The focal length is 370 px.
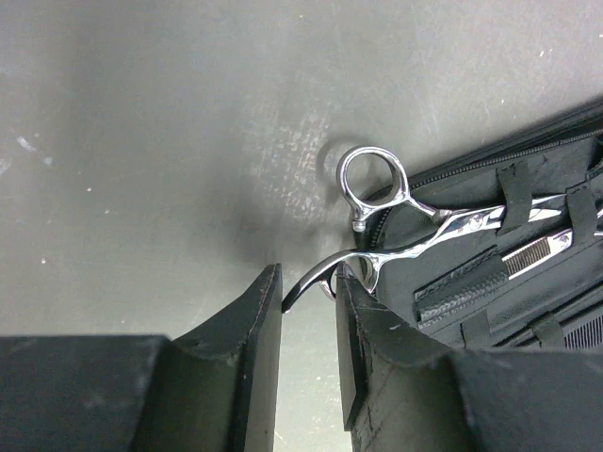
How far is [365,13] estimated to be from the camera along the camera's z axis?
0.132 metres

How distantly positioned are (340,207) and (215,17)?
0.275 feet

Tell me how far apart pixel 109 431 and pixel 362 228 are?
0.132 metres

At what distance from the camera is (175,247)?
136 millimetres

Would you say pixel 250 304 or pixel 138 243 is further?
pixel 138 243

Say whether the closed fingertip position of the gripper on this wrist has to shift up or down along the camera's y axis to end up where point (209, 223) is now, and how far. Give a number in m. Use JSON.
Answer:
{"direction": "up", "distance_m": 0.020}

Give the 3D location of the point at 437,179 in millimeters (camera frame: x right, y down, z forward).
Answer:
(59, -21, 164)

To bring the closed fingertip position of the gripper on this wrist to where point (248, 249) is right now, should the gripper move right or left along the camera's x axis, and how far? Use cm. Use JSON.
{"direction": "left", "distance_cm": 2.4}

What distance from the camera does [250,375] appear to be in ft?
0.227

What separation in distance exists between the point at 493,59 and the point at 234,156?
0.400 feet

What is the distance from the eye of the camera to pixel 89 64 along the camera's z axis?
0.107m

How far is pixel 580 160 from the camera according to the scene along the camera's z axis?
7.68 inches

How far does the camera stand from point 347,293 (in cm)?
11.0

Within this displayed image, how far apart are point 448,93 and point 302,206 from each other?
0.080m

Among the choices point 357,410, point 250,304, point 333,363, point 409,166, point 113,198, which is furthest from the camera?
point 333,363

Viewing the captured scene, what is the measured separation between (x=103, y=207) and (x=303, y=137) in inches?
2.93

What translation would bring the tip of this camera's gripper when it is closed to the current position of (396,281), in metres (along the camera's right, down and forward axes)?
(0.041, 0.007, 0.024)

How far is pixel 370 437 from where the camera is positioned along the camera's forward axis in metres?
0.075

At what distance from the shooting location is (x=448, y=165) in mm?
169

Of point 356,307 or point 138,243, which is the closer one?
point 356,307

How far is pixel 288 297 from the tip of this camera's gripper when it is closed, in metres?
0.014

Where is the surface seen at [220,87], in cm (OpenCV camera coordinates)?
(-2.9, -4.7, 12.3)

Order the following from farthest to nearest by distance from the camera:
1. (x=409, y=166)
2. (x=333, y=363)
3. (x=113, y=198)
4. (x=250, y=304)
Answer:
(x=333, y=363) → (x=409, y=166) → (x=113, y=198) → (x=250, y=304)

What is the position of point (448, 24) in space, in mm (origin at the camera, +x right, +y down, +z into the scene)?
(57, -81, 147)

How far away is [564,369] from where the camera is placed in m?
0.032

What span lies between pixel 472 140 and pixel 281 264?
4.19 inches

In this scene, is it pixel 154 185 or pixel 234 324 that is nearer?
pixel 234 324
